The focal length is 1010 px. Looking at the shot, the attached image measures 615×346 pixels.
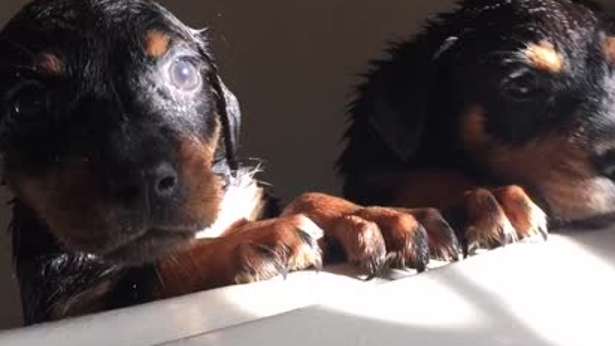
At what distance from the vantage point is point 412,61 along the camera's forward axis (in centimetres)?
69

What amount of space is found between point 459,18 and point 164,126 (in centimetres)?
25

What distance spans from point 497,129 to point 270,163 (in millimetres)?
148

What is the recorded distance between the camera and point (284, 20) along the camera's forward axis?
808 millimetres

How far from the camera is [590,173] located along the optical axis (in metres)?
0.63

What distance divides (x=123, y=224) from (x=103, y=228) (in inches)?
0.4

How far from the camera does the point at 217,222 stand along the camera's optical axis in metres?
0.58

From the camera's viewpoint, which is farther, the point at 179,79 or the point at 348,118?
the point at 348,118

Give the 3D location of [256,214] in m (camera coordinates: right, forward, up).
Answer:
(-0.03, 0.60, -0.02)

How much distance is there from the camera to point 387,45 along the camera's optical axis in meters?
0.73

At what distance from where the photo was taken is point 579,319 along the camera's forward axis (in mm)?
512

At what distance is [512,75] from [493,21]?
0.17 ft

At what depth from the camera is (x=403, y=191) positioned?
647 millimetres

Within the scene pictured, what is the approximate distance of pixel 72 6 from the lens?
613 millimetres

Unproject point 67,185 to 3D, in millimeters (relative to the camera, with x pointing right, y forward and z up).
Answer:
(-128, 540, -7)

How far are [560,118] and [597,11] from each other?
0.33 feet

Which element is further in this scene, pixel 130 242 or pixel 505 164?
pixel 505 164

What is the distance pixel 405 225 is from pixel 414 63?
140 millimetres

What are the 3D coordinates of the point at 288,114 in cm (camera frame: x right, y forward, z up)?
(-1, 69, 4)

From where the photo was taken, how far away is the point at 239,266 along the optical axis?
0.56 metres

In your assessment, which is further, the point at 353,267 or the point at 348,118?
the point at 348,118
